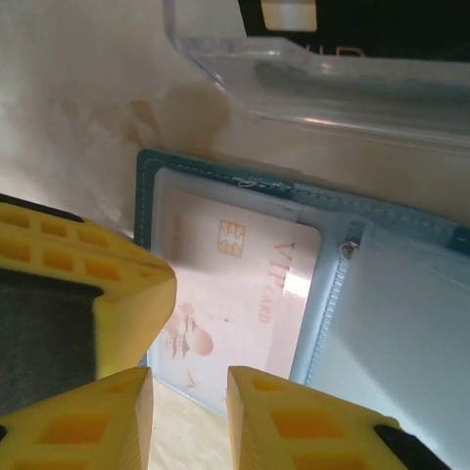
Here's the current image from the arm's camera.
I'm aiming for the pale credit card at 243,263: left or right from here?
right
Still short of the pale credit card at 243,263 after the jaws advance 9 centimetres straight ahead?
nope
